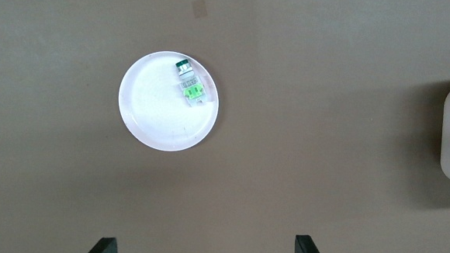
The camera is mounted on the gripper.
The white plate measures nineteen centimetres across.
The z-distance from the camera to the white plate is fifty-seven centimetres.
